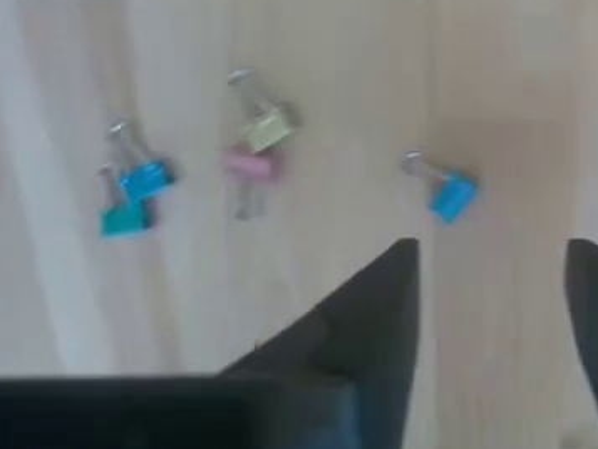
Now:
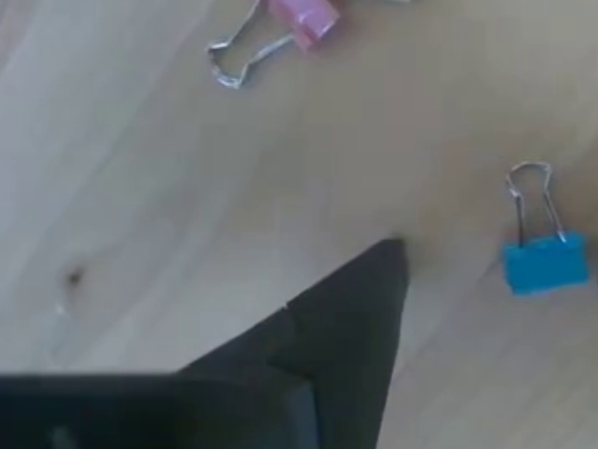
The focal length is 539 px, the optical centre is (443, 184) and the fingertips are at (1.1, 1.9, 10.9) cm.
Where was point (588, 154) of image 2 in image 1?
[429, 134]
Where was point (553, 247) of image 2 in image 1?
[449, 186]
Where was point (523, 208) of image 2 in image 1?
[424, 181]
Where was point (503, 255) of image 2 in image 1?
[432, 206]
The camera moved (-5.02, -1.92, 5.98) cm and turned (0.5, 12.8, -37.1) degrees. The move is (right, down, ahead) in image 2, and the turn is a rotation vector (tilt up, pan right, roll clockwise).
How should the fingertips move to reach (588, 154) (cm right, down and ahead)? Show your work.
In image 1: (429, 134)
Lens distortion: small
Corrected for the turn = (429, 134) rotated by (-0.5, -12.8, 37.1) degrees = (347, 101)
Disparity in x = 347 - 588 = -241 px
Pixels from centre = 347 - 443 = -96 px
Depth = (focal length · move right - pixels from centre · move ahead) / disparity = (539 · (-5.02) - (-96) · 5.98) / (-241) = (-2705.78 - (-574.08)) / (-241) = -2131.7 / (-241) = 8.8 cm
Right of the camera = (x - centre x) · depth / focal length = (588 - 443) · 8.8 / 539 = 2.4 cm
Down from the camera = (y - centre y) · depth / focal length = (154 - 184) · 8.8 / 539 = -0.5 cm
From the fingertips = (right, down, depth) - fingertips = (2.4, -0.5, 8.8) - (1.1, 1.9, 10.9) = (1.3, -2.4, -2.1) cm
Would closing now pinch that exact spot? no
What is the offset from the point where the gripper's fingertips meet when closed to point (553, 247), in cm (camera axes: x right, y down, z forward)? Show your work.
In image 1: (449, 186)
Lens distortion: small
Corrected for the turn = (449, 186) rotated by (-0.5, -12.8, 37.1) degrees = (331, 155)
Disparity in x = 331 - 553 = -222 px
Pixels from centre = 331 - 443 = -112 px
Depth = (focal length · move right - pixels from centre · move ahead) / disparity = (539 · (-5.02) - (-112) · 5.98) / (-222) = (-2705.78 - (-669.76)) / (-222) = -2036.02 / (-222) = 9.2 cm
Right of the camera = (x - centre x) · depth / focal length = (553 - 443) · 9.2 / 539 = 1.9 cm
Down from the camera = (y - centre y) · depth / focal length = (247 - 184) · 9.2 / 539 = 1.1 cm
From the fingertips = (right, down, depth) - fingertips = (1.9, 1.1, 9.2) - (1.1, 1.9, 10.9) = (0.8, -0.8, -1.7) cm
Would closing now pinch that exact spot? maybe
